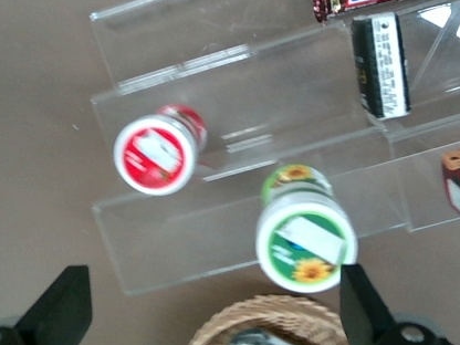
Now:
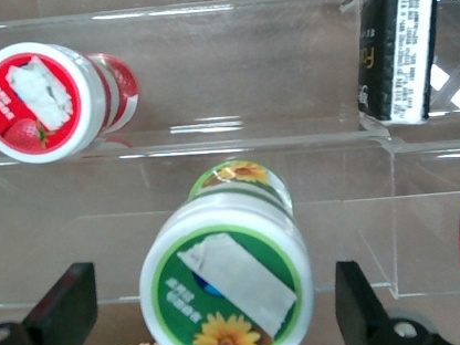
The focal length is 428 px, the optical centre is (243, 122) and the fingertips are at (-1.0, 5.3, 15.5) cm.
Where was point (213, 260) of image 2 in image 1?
[296, 231]
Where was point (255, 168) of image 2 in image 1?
[302, 168]
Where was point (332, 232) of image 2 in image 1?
[360, 198]
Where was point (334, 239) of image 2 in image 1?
[362, 202]
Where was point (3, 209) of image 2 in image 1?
[141, 226]
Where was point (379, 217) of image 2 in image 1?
[389, 182]
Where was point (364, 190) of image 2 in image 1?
[376, 163]
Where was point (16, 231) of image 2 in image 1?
[151, 238]
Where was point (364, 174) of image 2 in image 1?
[373, 156]
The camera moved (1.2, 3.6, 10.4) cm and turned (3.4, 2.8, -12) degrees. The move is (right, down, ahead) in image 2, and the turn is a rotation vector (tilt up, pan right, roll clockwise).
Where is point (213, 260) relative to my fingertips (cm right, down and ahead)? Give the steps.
In image 1: (296, 231)
Lens distortion: small
With the camera's turn undone = (296, 231) rotated by (-3.4, -2.8, 12) degrees = (249, 265)
Disparity in x = 249 - 213 = 36 px
Pixels from centre = 249 - 243 = 6 px
Depth = (focal length · move right - pixels from centre · move ahead) / disparity = (428 · 1.2 - 6 · 10.4) / 36 = (513.6 - 62.4) / 36 = 451.2 / 36 = 12.5 cm
Right of the camera = (x - centre x) · depth / focal length = (213 - 243) · 12.5 / 428 = -0.9 cm
Down from the camera = (y - centre y) · depth / focal length = (260 - 122) · 12.5 / 428 = 4.0 cm
From the fingertips = (right, down, depth) - fingertips = (-0.9, 4.0, 12.5) - (-1.0, 5.3, 15.5) = (0.1, -1.3, -3.0) cm
If I closed now, would that point be between the fingertips? maybe
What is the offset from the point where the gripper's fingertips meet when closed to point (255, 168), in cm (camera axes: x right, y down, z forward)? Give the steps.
In image 1: (302, 168)
Lens distortion: small
With the camera's turn undone = (302, 168) rotated by (-3.4, -2.8, 12) degrees = (268, 203)
Disparity in y = 203 - 168 = 35 px
Pixels from centre = 203 - 122 = 81 px
Depth = (focal length · move down - pixels from centre · move ahead) / disparity = (428 · 3.6 - 81 · 10.4) / 35 = (1540.8 - 842.4) / 35 = 698.4 / 35 = 20.0 cm
Right of the camera = (x - centre x) · depth / focal length = (255 - 243) · 20.0 / 428 = 0.6 cm
Down from the camera = (y - centre y) · depth / focal length = (168 - 122) · 20.0 / 428 = 2.1 cm
From the fingertips = (right, down, depth) - fingertips = (0.6, 2.1, 20.0) - (-1.0, 5.3, 15.5) = (1.6, -3.2, 4.5) cm
If I closed now, would that point be between the fingertips? no
